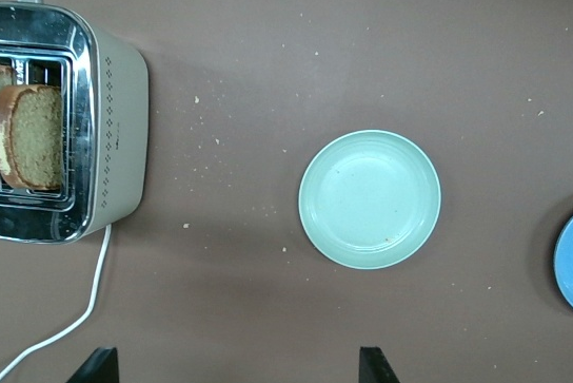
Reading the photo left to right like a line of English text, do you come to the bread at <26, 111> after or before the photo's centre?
Before.
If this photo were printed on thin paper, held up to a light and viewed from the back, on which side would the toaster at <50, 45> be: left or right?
Right.
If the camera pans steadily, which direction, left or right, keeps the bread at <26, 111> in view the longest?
Left.
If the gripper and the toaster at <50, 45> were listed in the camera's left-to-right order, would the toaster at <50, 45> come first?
Yes.
